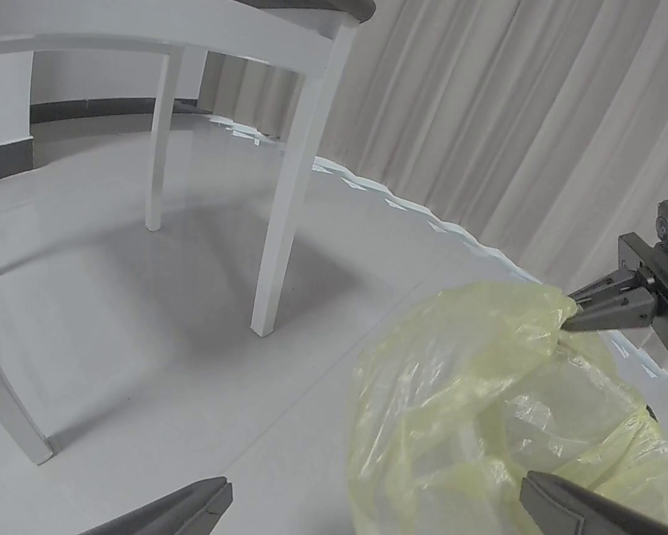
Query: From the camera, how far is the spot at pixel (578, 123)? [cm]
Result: 94.1
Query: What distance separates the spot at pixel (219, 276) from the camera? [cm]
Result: 57.2
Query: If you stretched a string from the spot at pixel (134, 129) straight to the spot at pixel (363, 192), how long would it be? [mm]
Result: 1067
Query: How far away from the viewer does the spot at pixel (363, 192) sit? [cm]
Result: 134.9
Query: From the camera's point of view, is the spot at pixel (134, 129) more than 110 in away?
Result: Nope.
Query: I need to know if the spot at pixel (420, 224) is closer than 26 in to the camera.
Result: Nope.
